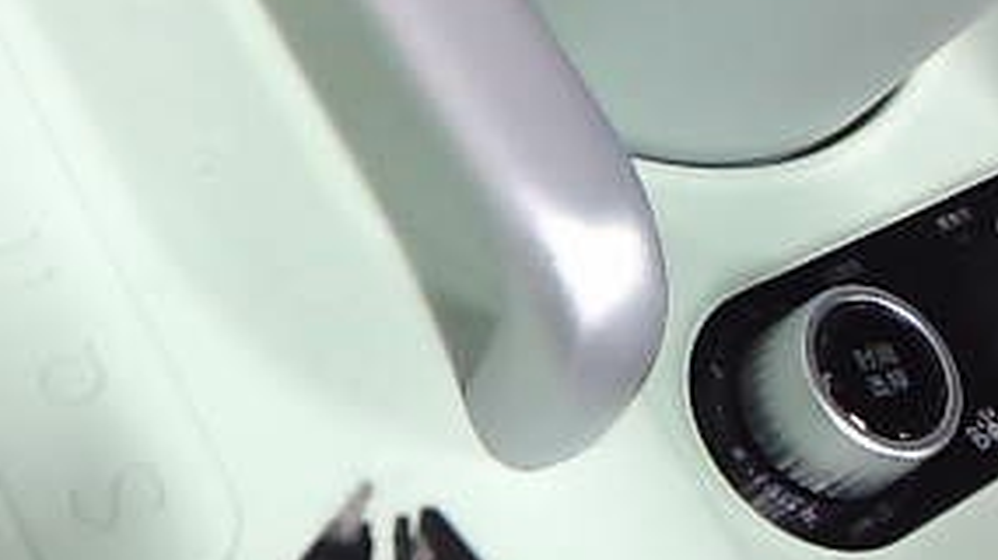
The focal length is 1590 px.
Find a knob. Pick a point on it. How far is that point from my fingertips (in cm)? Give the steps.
Where the fingertips would meet: at (386, 505), depth ≈ 13.3 cm
Knob: at (845, 383), depth ≈ 27.9 cm
Ahead = object depth - fingertip depth = 27.9 - 13.3 = 14.6 cm
Right of the fingertips ≈ 8.0 cm
Down from the fingertips ≈ 0.8 cm
Straight-line distance = sqrt(ahead^2 + right^2 + down^2) = sqrt(14.6^2 + 8.0^2 + 0.8^2) = 16.7 cm
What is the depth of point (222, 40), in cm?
24.7
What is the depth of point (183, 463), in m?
0.21
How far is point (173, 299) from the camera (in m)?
0.22
